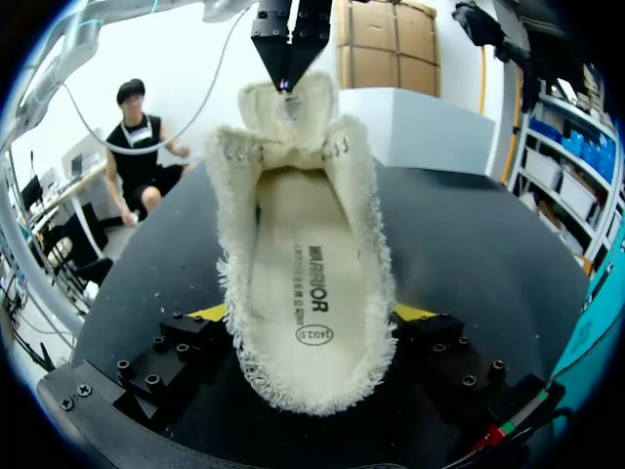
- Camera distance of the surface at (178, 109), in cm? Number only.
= 110.9
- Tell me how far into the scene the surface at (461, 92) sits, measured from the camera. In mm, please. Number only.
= 1089
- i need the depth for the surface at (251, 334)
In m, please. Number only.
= 0.081
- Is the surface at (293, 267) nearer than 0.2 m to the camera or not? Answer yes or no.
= Yes.
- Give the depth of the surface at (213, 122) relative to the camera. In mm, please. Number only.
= 1237
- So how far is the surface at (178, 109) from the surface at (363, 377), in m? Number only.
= 1.764
